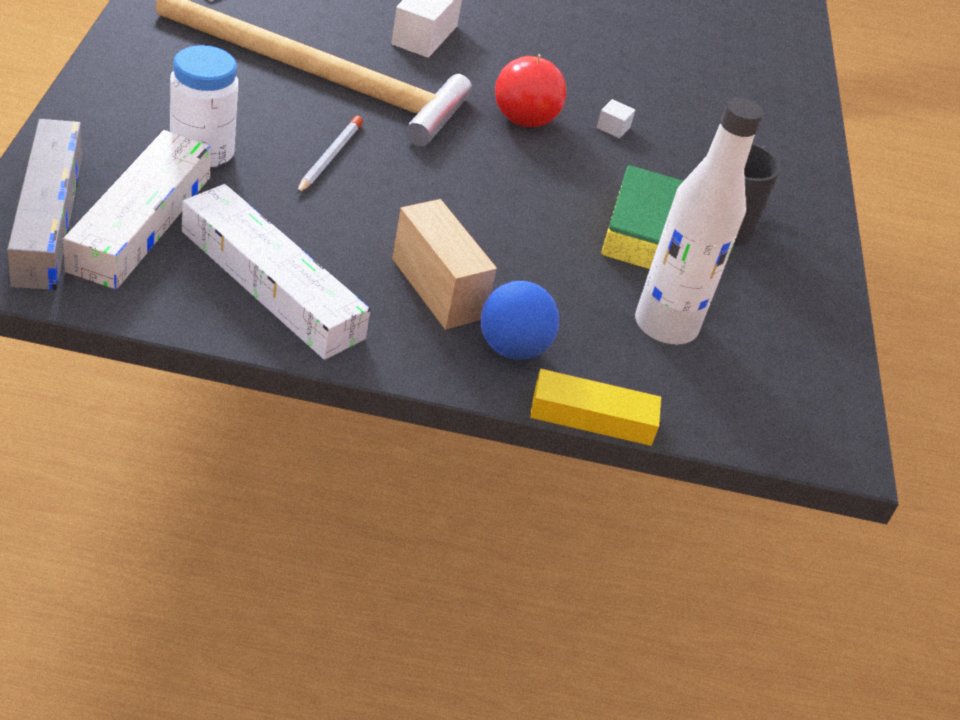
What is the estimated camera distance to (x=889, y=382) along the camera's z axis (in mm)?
2190

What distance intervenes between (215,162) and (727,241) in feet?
1.586

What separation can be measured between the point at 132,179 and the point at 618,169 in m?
0.497

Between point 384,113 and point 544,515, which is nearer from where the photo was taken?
point 384,113

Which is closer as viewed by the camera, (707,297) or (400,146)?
(707,297)

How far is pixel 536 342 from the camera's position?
1.109 meters

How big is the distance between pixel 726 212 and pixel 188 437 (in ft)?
3.234

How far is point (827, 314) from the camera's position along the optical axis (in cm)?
126.8

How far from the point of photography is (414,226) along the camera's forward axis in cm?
116.2

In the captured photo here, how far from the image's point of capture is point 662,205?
1286mm

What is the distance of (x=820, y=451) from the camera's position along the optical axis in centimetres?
113.0

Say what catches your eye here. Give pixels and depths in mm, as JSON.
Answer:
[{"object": "box", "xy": [275, 271], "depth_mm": 1120}]

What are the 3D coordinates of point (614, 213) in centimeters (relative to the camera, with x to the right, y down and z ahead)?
(12.7, -13.8, 126.3)

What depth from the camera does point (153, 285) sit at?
44.68 inches

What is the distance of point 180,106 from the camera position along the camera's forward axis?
1215 mm

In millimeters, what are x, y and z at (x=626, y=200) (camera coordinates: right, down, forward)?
(141, -153, 1281)

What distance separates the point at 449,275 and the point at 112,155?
0.363 metres

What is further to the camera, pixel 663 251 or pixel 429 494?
pixel 429 494
